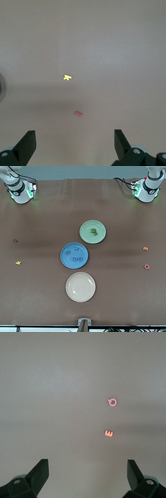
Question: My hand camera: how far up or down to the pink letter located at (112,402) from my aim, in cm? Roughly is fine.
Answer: Approximately 8 cm up.

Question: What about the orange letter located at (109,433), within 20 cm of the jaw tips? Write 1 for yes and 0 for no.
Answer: 0

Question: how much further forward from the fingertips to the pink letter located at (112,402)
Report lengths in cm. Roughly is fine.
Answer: Approx. 42 cm.

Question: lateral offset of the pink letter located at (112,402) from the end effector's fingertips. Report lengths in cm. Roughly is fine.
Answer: Maybe 8 cm to the right.

